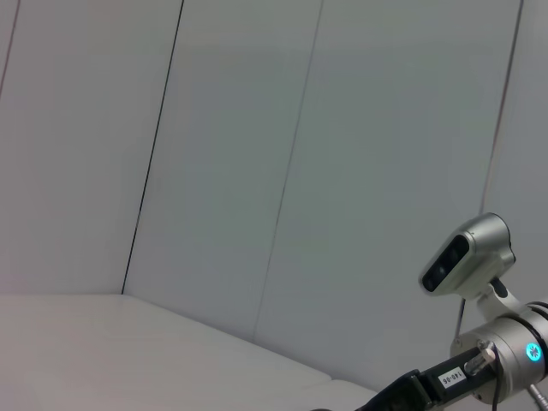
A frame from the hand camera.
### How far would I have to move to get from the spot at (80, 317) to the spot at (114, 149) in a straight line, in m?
0.396

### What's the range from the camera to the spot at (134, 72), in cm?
120.1

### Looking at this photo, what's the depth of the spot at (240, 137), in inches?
45.1

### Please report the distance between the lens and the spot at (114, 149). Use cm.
118.2

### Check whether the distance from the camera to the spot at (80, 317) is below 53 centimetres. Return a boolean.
false

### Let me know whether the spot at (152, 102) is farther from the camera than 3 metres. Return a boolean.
false

